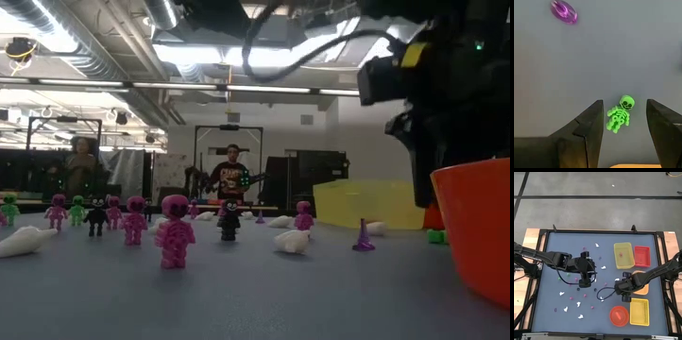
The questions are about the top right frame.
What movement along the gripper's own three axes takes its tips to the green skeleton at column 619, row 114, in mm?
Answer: left by 3 millimetres; down by 15 millimetres; forward by 17 millimetres
